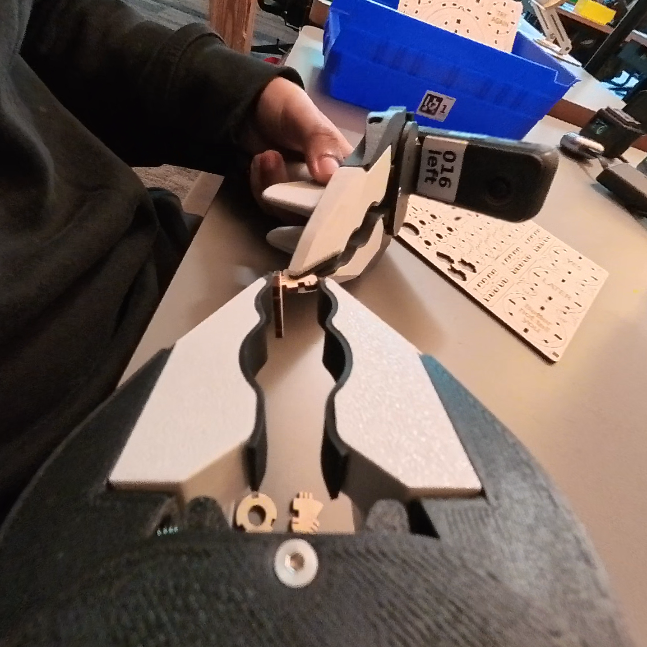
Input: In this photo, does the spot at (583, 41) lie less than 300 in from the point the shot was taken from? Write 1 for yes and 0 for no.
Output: 1
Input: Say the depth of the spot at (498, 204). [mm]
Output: 237 mm
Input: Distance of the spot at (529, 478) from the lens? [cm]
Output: 6.9 cm
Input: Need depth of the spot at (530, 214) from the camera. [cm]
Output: 23.1 cm
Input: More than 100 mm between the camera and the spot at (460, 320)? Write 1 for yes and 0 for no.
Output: 1
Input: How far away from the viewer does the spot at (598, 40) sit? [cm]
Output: 339.4 cm
